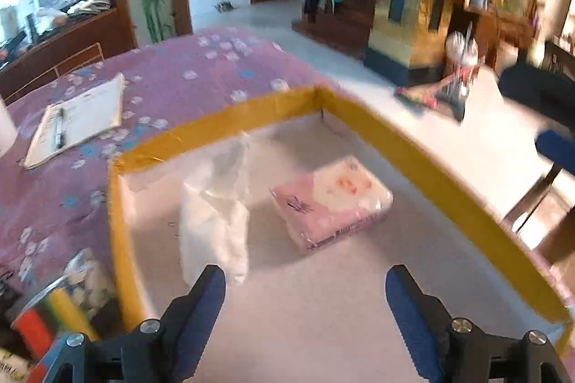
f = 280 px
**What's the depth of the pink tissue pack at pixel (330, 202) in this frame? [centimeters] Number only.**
19.6

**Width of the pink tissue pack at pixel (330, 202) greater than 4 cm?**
Yes

